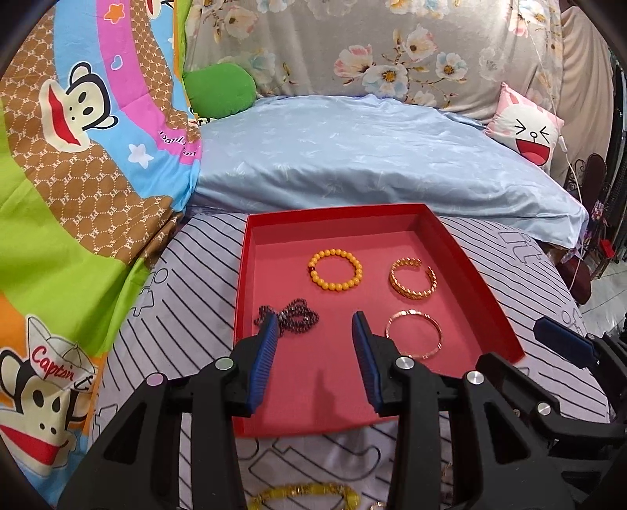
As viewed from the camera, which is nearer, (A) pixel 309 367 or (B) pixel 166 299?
(A) pixel 309 367

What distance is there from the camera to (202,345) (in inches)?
8.30

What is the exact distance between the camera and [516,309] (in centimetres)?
22.2

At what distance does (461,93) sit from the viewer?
2.686ft

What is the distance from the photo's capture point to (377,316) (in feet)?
0.774

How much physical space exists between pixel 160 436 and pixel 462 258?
0.288 meters

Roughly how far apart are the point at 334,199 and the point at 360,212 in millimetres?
149

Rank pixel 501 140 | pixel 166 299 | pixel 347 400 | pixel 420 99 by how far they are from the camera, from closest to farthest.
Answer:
pixel 347 400 < pixel 166 299 < pixel 501 140 < pixel 420 99

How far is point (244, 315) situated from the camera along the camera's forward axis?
207 mm

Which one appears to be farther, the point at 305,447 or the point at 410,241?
the point at 410,241

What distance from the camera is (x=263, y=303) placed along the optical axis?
0.249 metres

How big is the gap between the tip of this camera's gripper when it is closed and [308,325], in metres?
0.103

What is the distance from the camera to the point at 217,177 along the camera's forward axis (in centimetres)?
41.3

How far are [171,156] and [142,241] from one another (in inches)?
9.19

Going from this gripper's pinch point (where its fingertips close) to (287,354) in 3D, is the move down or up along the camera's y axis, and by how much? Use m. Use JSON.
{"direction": "down", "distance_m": 0.057}

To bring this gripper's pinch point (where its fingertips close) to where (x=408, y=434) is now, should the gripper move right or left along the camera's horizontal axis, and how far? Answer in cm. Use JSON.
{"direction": "right", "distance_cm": 2.5}

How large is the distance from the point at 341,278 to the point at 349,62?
1.046m

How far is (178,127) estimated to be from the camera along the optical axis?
482 mm

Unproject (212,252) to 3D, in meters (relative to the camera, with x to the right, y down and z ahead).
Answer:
(-0.137, -0.003, 0.309)

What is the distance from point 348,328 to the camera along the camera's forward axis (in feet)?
0.746

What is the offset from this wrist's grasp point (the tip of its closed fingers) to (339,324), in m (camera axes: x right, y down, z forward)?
(0.026, 0.034, 0.101)

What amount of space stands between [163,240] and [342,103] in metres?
0.880

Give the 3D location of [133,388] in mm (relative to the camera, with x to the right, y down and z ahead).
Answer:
(-182, 136, 164)

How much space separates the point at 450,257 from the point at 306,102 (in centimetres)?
93.1

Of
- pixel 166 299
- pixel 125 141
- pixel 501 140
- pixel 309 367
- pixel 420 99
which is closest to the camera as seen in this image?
pixel 309 367

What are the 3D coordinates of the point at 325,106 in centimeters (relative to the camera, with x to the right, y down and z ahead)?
(4.9, -59.7, 83.7)
